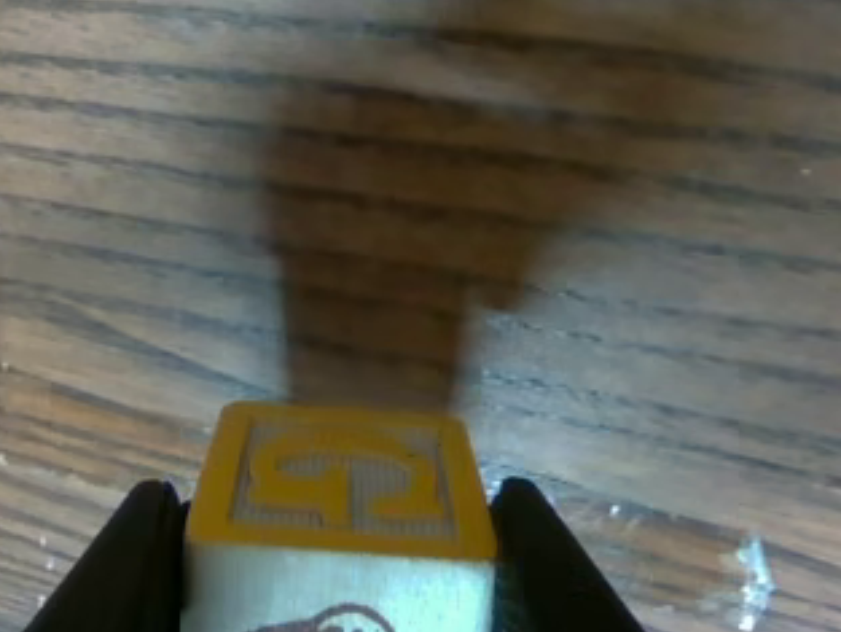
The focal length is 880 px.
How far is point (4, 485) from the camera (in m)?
0.146
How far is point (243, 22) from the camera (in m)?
0.105
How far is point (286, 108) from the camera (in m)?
0.108
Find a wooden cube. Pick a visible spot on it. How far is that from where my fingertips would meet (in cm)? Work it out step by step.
Where the fingertips would meet: at (302, 534), depth ≈ 9.5 cm
Wooden cube: at (342, 531), depth ≈ 7.8 cm
Ahead = object depth - fingertip depth = 7.8 - 9.5 = -1.7 cm
Right of the fingertips ≈ 0.4 cm
Down from the fingertips ≈ -0.6 cm
Total distance = √(ahead² + right² + down²) = √((-1.7)² + 0.4² + (-0.6)²) = 1.8 cm
